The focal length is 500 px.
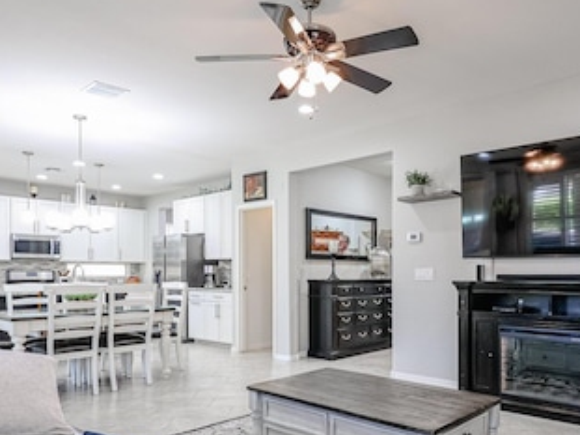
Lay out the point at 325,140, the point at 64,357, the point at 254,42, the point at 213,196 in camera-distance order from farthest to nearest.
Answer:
the point at 213,196
the point at 325,140
the point at 64,357
the point at 254,42

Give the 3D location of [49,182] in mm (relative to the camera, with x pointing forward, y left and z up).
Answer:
(8847, 3896, 505)

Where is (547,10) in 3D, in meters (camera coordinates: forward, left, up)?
(2.98, -1.53, 1.20)

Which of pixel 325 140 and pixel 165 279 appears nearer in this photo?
pixel 325 140

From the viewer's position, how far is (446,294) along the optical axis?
14.6 feet

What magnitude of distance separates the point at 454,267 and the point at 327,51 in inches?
97.8

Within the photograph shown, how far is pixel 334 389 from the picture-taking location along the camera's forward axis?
94.0 inches

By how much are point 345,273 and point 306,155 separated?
1.87 meters

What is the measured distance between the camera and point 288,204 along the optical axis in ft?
20.5

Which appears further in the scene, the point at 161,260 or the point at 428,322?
the point at 161,260

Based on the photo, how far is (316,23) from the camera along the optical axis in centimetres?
328

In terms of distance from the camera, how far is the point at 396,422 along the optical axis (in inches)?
73.0

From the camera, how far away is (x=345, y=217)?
7087 mm

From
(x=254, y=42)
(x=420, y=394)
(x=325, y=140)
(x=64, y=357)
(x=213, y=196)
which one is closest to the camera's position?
(x=420, y=394)

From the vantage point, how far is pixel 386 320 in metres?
6.93

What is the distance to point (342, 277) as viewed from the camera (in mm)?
6879

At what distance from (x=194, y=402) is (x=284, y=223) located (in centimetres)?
271

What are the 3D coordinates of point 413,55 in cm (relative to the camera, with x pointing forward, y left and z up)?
(364, -89, 112)

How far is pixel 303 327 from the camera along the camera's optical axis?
6315 millimetres

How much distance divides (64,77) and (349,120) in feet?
8.23

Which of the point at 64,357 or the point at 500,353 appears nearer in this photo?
the point at 500,353

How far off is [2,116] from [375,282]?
4.55 metres

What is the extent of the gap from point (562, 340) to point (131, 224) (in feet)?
25.7
